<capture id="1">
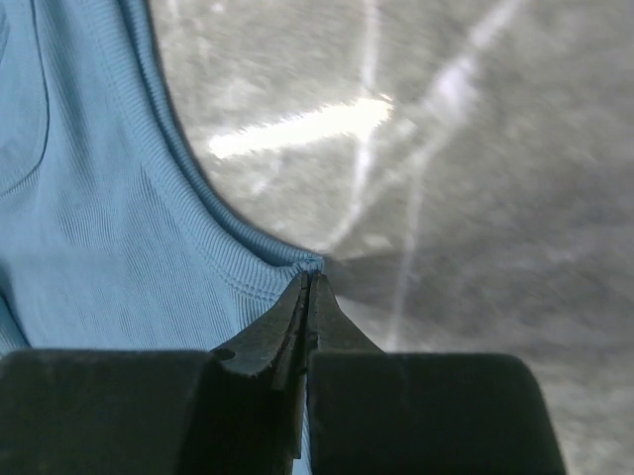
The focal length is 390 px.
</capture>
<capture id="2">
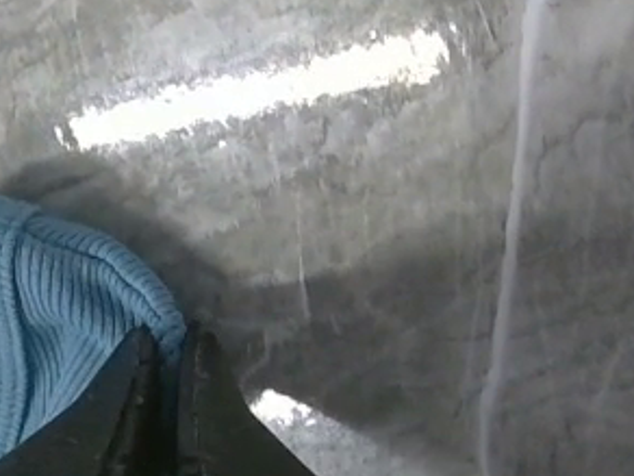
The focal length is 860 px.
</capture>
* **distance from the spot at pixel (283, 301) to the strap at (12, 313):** 5 centimetres.
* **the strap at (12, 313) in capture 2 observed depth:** 15 centimetres.
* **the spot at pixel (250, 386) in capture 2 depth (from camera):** 15 centimetres.
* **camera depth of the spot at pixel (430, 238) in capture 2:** 13 centimetres.
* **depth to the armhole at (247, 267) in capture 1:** 16 centimetres.
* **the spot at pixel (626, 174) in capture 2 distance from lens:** 12 centimetres.
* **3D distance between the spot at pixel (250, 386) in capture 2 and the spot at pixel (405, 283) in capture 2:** 3 centimetres.
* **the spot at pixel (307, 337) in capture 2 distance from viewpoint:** 15 centimetres.
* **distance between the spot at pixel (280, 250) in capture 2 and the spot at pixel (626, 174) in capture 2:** 5 centimetres.
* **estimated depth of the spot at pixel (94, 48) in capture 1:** 16 centimetres.
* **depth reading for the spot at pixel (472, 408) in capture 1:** 3 centimetres.
